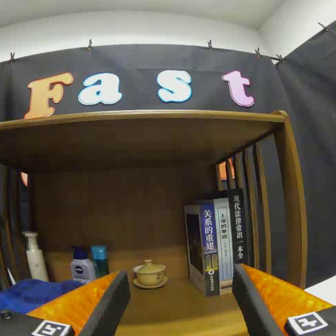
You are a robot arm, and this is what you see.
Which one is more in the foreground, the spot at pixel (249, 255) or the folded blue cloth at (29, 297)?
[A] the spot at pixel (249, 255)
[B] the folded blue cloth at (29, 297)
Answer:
B
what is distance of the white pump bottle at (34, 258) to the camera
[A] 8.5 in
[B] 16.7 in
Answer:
B
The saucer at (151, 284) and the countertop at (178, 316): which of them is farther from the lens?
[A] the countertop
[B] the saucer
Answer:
B
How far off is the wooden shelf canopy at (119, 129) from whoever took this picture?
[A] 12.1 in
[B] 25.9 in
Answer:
A
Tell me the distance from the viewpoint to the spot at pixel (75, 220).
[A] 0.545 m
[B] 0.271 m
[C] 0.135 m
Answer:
A
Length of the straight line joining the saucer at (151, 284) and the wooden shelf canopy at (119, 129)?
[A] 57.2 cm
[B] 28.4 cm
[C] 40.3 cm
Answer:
C
